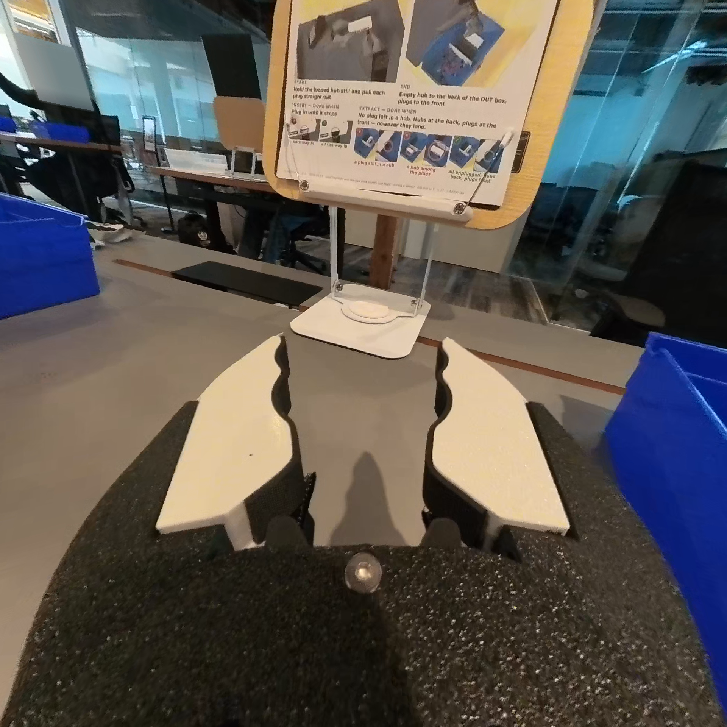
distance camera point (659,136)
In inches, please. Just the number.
113.8

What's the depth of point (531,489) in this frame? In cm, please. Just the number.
6.5

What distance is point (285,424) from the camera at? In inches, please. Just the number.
3.2

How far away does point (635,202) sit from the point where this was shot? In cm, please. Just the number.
273.2

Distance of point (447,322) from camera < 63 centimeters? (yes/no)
Yes

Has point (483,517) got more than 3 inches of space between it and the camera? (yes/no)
No

